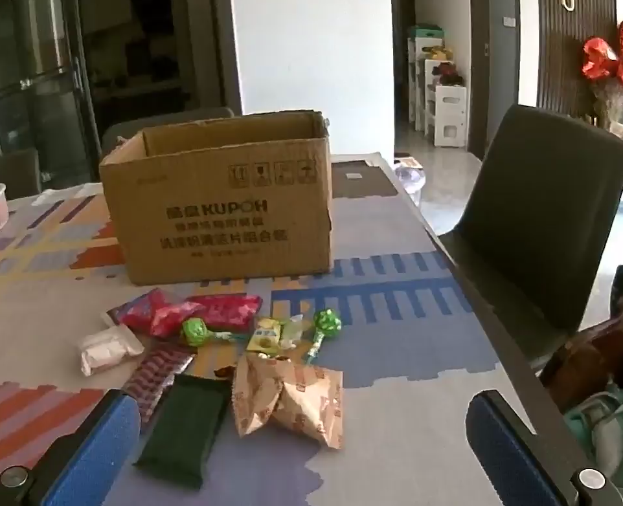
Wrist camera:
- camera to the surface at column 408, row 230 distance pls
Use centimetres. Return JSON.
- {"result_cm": 50.6}
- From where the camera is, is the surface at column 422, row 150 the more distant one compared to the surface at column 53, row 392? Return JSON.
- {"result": true}
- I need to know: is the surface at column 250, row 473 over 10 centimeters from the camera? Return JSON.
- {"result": true}
